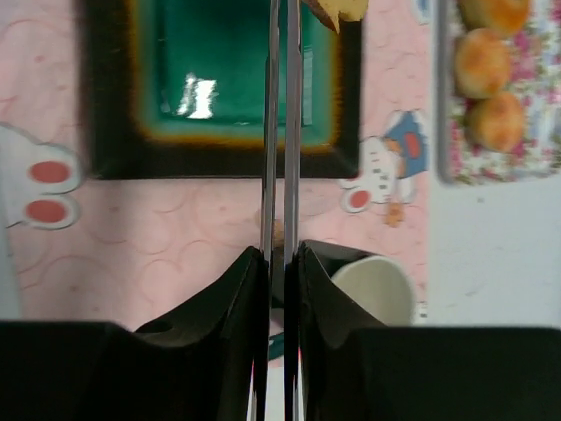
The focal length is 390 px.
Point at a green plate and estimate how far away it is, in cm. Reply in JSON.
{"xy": [177, 34], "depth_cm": 27.0}
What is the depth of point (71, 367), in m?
0.03
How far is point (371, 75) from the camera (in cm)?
36.1
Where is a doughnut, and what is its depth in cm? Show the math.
Position in the image: (481, 59)
Edges: (483, 28), (483, 98)
Size in the image = 98 - 28 = 70 px
True size ≈ 6.7 cm
Depth = focal length × true size / size in the image = 390 × 6.7 / 70 = 37.3 cm
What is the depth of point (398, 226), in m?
0.40
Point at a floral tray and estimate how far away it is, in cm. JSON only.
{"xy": [541, 47], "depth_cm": 47.1}
